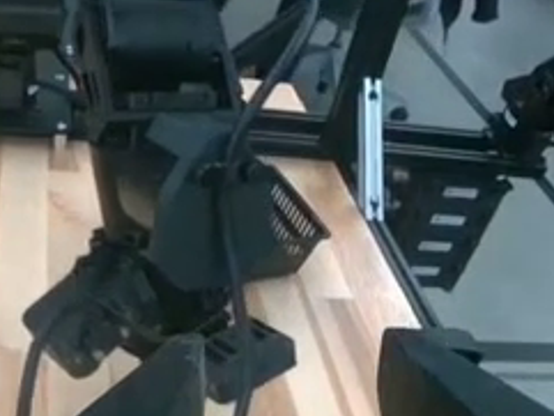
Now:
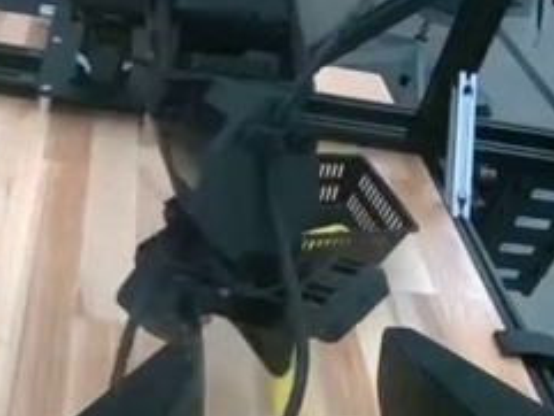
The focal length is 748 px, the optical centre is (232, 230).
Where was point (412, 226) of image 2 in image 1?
[324, 232]
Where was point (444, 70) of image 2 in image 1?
[349, 76]
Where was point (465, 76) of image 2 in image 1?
[370, 82]
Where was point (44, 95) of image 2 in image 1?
out of view
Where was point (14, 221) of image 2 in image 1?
out of view
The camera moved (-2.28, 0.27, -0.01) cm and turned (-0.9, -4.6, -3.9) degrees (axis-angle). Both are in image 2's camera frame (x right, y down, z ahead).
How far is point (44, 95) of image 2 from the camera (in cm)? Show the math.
Match in image 1: out of view, so can't triangulate
Depth by eye ≈ 75.2 cm
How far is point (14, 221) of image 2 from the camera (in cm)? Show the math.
Match in image 1: out of view, so can't triangulate
Depth by eye ≈ 61.5 cm
